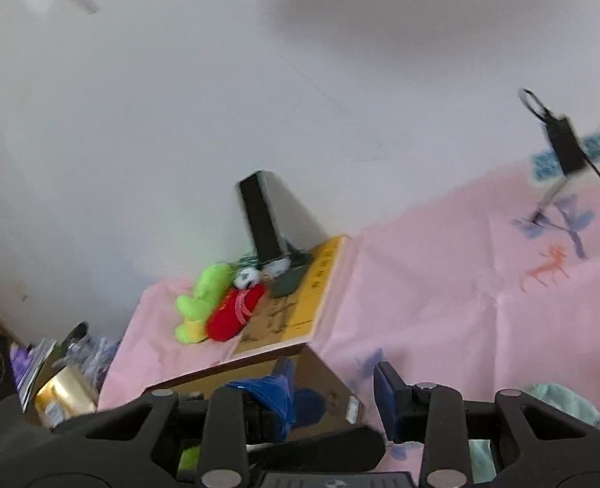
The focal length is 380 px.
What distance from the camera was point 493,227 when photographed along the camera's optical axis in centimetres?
46.4

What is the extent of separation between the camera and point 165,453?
0.223 feet

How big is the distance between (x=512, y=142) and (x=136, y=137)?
28.01 inches

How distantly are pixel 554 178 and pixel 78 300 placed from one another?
1490 millimetres

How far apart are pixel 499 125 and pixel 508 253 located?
0.22m

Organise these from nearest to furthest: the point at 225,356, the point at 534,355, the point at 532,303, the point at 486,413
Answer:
the point at 486,413, the point at 534,355, the point at 532,303, the point at 225,356

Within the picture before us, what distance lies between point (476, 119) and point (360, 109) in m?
0.18

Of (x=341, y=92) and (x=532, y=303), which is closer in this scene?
(x=532, y=303)

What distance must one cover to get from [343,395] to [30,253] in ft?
4.59

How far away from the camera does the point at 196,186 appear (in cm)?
77.2

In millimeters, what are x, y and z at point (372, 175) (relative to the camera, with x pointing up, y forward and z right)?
(117, 633, 121)

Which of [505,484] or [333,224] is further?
[333,224]

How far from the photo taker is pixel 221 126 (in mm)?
669

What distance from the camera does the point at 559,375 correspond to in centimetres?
25.2

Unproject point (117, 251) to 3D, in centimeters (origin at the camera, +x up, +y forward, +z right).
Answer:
(-1.5, 100.3, -52.2)

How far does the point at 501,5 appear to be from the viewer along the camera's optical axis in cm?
39.6

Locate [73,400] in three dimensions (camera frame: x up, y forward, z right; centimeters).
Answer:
(-39.7, 82.9, -61.7)

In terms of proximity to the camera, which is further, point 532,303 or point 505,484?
point 532,303

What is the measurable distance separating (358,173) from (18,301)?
1886mm

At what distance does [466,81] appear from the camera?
19.05 inches

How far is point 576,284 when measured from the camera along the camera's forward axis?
0.30 meters

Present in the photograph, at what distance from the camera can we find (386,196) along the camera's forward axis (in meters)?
0.65

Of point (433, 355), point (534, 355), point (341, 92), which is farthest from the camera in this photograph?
point (341, 92)
